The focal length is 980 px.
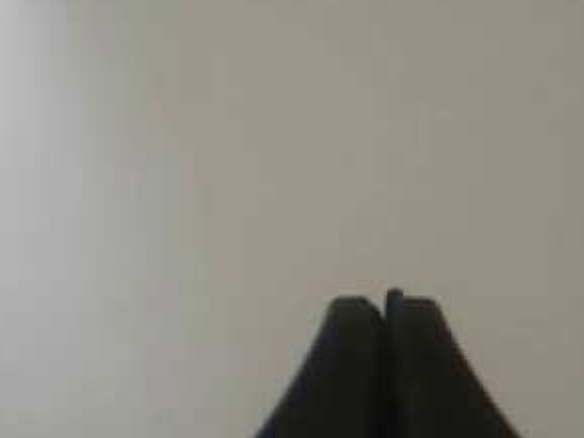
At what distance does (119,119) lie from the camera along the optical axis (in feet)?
1.16

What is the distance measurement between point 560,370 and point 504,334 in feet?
0.06

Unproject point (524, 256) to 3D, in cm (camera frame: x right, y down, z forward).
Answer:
(6.8, 1.1, 28.7)

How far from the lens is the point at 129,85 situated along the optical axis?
1.198 feet

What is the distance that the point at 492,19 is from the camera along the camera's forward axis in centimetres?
36.8

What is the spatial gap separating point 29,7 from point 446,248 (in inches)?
8.44

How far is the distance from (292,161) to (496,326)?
0.303 ft

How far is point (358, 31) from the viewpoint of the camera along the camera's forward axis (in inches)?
14.64

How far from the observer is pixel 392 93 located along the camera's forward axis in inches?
13.56

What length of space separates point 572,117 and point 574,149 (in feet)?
0.05

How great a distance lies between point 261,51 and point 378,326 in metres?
0.27

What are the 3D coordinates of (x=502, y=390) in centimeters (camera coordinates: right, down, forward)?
(5.4, 4.4, 25.7)

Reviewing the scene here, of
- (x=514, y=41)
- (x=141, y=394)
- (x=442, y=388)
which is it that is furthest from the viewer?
(x=514, y=41)

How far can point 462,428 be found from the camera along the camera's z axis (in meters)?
0.09

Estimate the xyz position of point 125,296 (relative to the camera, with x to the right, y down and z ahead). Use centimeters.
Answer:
(-4.8, 2.2, 29.5)

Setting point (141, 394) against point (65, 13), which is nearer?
point (141, 394)

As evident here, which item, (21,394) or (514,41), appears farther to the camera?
(514,41)

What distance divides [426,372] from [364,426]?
0.035ft

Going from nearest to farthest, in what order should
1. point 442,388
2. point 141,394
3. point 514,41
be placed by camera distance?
1. point 442,388
2. point 141,394
3. point 514,41

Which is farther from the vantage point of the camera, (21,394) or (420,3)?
(420,3)

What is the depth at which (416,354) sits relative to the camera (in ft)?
0.33

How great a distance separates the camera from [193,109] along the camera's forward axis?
35.1 centimetres

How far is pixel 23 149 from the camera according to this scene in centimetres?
34.6
